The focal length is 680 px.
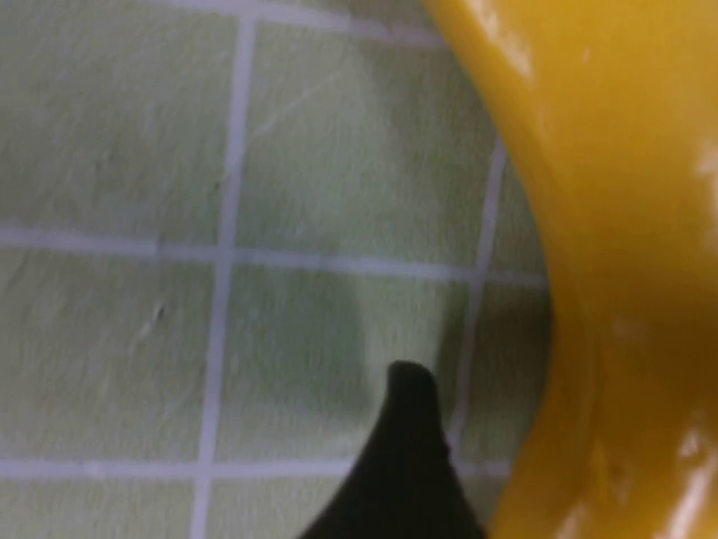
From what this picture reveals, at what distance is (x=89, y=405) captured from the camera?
125 millimetres

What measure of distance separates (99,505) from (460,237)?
0.086 metres

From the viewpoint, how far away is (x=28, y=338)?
0.394 ft

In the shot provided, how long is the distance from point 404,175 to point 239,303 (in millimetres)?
40

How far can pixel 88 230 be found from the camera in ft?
0.390

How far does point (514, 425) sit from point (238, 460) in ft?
0.189

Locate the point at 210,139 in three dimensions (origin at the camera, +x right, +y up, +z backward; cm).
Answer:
(-2.6, 2.6, -12.3)

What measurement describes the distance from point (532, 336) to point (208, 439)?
0.068 m

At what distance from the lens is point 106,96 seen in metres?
0.117

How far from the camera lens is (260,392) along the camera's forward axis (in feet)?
0.429

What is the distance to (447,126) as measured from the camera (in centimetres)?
13.0

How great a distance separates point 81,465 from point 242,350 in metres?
0.036

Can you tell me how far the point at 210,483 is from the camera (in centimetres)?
13.2

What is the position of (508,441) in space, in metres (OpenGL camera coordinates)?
(0.032, -0.033, -0.145)

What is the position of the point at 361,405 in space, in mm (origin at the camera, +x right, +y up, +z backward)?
(1, -24, -136)

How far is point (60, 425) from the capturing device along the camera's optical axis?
12.4cm

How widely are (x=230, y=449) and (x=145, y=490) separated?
0.057 feet

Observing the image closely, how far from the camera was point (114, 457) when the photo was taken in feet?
0.418
